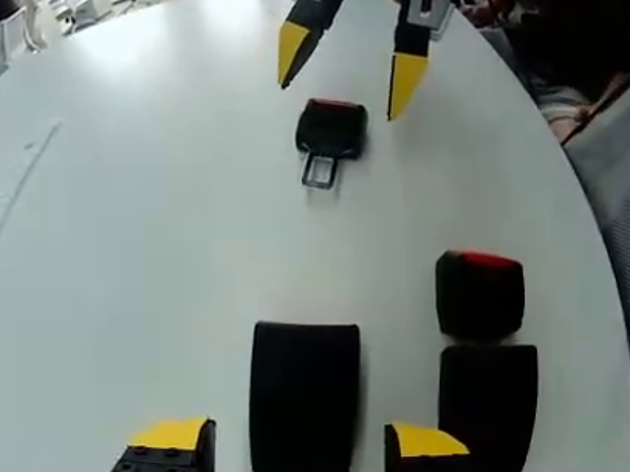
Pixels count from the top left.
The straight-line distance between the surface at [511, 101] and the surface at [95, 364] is 17.3 inches.
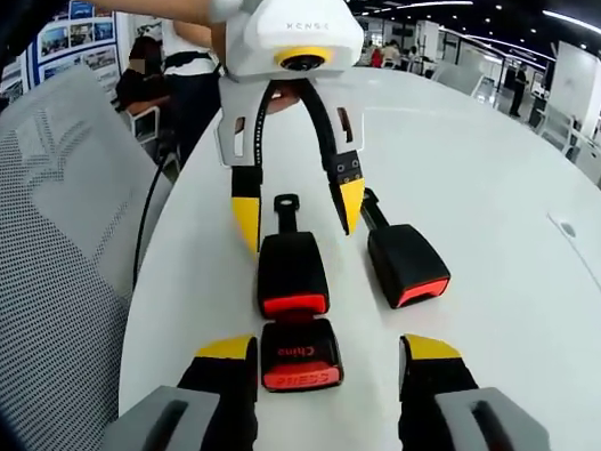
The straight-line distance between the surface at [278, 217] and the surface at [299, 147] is 6.9 inches.
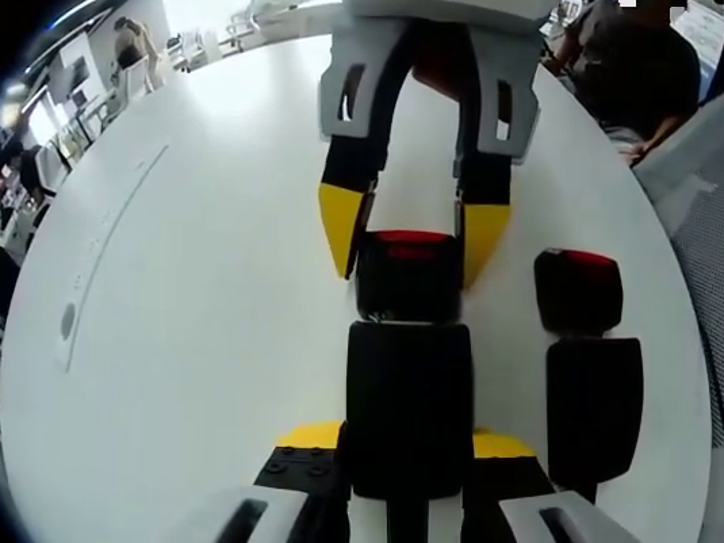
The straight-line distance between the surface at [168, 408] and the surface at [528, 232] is 9.5 inches.
